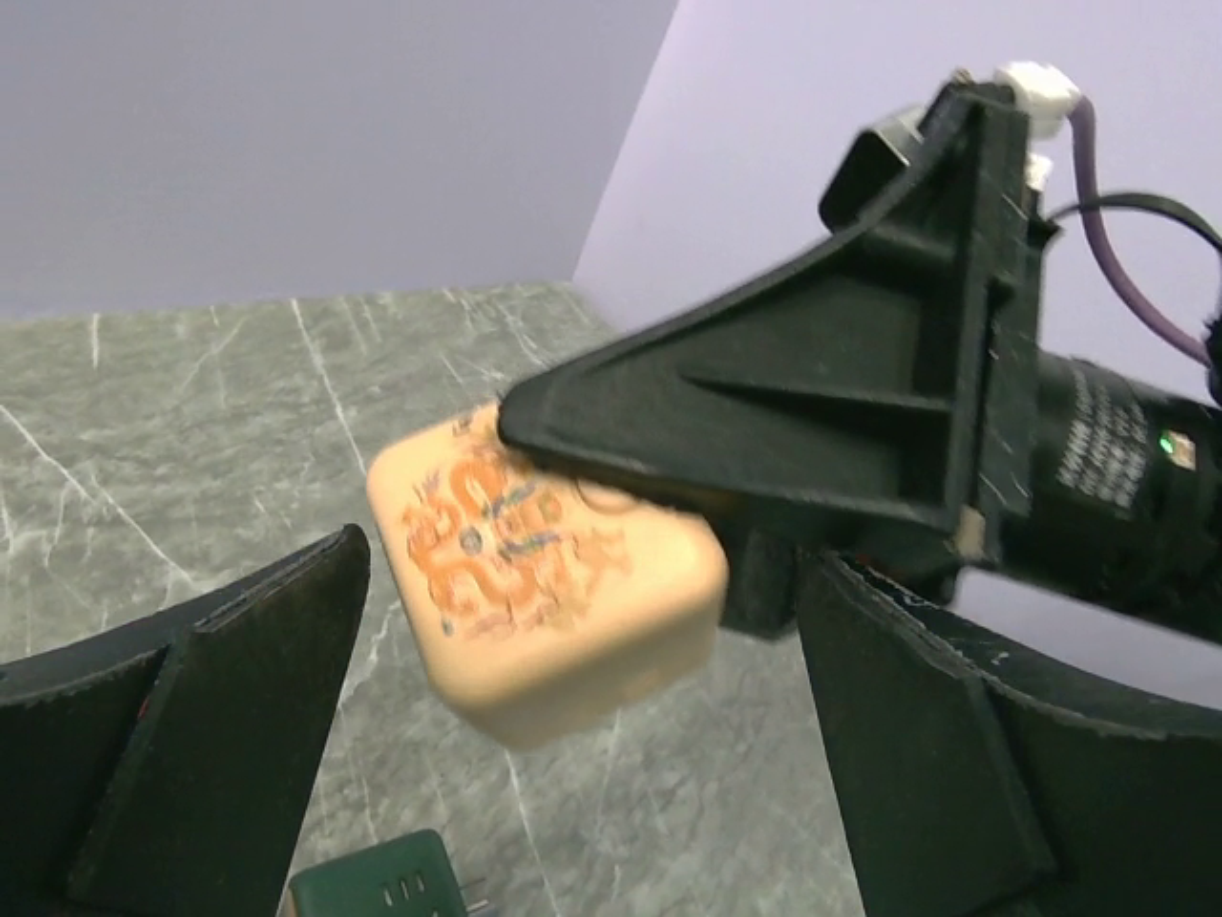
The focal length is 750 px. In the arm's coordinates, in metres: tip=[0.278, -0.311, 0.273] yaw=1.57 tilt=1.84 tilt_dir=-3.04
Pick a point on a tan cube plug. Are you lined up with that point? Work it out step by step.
Tan cube plug: at (562, 597)
Spot straight below the gripper: (578, 552)
Gap right in the image ≈ -0.005 m
Gap up in the image ≈ -0.019 m
Image right, in the arm's axes = (cos(yaw), sin(yaw)) = (cos(1.57), sin(1.57)) = (0.001, 1.000)
Image up, in the arm's axes = (-sin(yaw), cos(yaw)) = (-1.000, 0.001)
Move = gap right × image right + gap up × image up = -0.005 × (0.001, 1.000) + (-0.019) × (-1.000, 0.001) = (0.019, -0.005) m
New position = tip + move = (0.278, -0.311) + (0.019, -0.005) = (0.297, -0.316) m
Length of the move = √(0.019² + (-0.005)²) = 0.01965 m
Lined up (within 0.02 m)? 0.01965 < 0.02, so yes
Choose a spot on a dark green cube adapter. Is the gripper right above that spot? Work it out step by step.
Dark green cube adapter: at (401, 877)
Spot straight below the gripper: (578, 552)
Gap right in the image ≈ 0.002 m
Gap up in the image ≈ 0.029 m, after correcting for the viewing angle (in raw pixels, the point is below the landing spot)
Image right, in the arm's axes = (cos(yaw), sin(yaw)) = (cos(1.57), sin(1.57)) = (0.001, 1.000)
Image up, in the arm's axes = (-sin(yaw), cos(yaw)) = (-1.000, 0.001)
Move = gap right × image right + gap up × image up = 0.002 × (0.001, 1.000) + 0.029 × (-1.000, 0.001) = (-0.029, 0.002) m
New position = tip + move = (0.278, -0.311) + (-0.029, 0.002) = (0.249, -0.309) m
Length of the move = √((-0.029)² + 0.002²) = 0.029 m
Lined up (within 0.02 m)? 0.029 ≥ 0.02, so no
